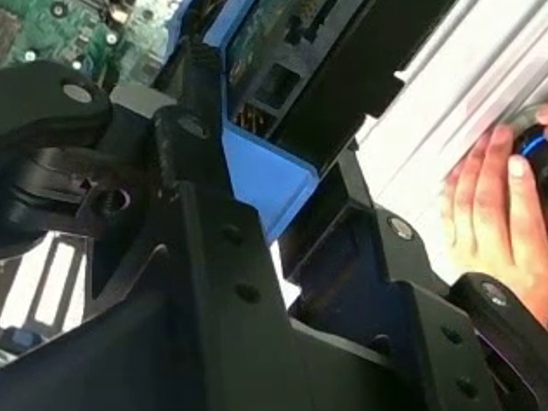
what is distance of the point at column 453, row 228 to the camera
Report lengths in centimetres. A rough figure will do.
55
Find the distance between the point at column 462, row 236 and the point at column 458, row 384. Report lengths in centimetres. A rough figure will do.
47
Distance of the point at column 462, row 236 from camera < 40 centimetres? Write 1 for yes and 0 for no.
0
